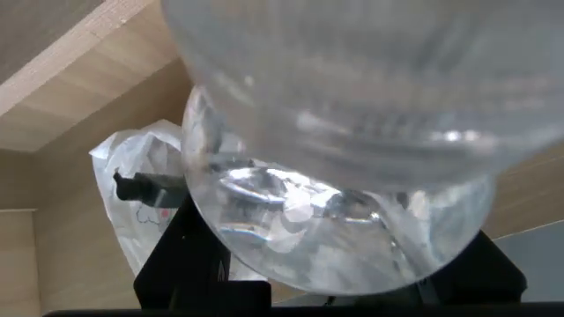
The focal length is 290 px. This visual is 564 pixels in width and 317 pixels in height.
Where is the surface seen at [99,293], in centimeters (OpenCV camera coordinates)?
(-33.5, 25.1, 52.4)

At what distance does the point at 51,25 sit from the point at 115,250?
0.385m

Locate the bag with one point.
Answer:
[131, 219]

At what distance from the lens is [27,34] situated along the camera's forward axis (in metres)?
0.325

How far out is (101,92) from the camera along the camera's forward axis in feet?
1.643

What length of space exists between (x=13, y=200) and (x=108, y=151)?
0.405 metres

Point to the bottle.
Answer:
(352, 151)

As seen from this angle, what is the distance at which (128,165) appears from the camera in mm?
431

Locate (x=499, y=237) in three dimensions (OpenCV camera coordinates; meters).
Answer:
(0.263, 0.096, 0.344)

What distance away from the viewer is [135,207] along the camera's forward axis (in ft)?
1.649

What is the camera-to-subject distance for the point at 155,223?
0.509 metres

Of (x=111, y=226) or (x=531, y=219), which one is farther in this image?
(x=111, y=226)

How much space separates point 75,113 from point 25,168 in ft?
0.710

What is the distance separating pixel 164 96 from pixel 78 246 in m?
0.340

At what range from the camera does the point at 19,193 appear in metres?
0.632

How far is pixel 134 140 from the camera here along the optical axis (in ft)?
1.362

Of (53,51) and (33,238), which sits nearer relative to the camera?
(53,51)

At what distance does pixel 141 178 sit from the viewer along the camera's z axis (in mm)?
420
